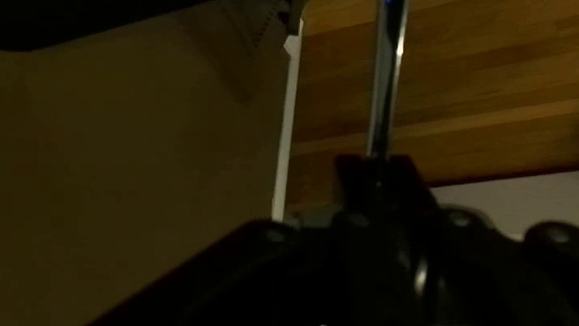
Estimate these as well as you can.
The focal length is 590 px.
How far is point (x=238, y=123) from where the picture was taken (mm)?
Roughly 1078 millimeters.
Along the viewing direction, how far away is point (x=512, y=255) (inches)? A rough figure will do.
The depth is 4 inches.
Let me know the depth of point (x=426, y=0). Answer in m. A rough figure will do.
1.38 meters or so.
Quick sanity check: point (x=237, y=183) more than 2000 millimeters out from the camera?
Nope
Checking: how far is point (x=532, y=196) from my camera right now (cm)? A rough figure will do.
Depth: 184 centimeters.
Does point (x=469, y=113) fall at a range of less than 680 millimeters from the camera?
Nope
